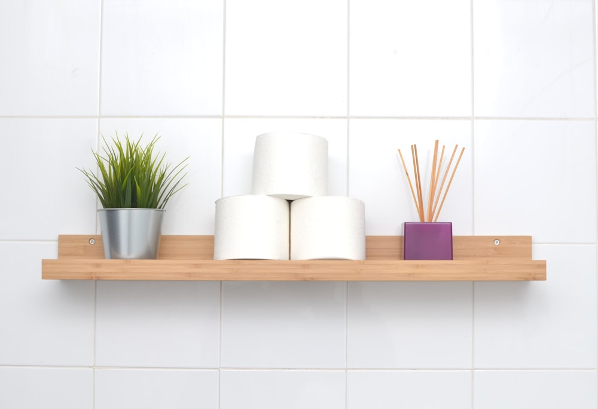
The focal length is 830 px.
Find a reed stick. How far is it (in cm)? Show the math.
Location: (432, 182)
Edge pixels: (424, 221), (437, 140)
Apparent size = √((437 - 424)² + (221 - 140)²) = 82 px
Actual size ≈ 12.9 cm
Distance = focal length × actual size / apparent size = 830 × 12.9 / 82 = 130.6 cm
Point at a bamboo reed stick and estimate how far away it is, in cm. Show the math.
Location: (449, 184)
Edge pixels: (435, 221), (463, 148)
Apparent size = √((463 - 435)² + (221 - 148)²) = 78 px
Actual size ≈ 12.3 cm
Distance = focal length × actual size / apparent size = 830 × 12.3 / 78 = 130.9 cm
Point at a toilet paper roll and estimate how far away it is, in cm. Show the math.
Location: (290, 165)
Edge pixels: (253, 164), (328, 166)
Apparent size = √((328 - 253)² + (166 - 164)²) = 75 px
Actual size ≈ 10.9 cm
Distance = focal length × actual size / apparent size = 830 × 10.9 / 75 = 120.6 cm
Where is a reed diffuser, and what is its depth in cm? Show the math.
Location: (429, 208)
Edge pixels: (426, 259), (436, 140)
Apparent size = √((436 - 426)² + (259 - 140)²) = 119 px
Actual size ≈ 18.2 cm
Distance = focal length × actual size / apparent size = 830 × 18.2 / 119 = 126.9 cm
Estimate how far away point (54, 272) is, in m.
1.22
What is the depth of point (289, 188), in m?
1.21
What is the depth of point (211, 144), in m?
1.33
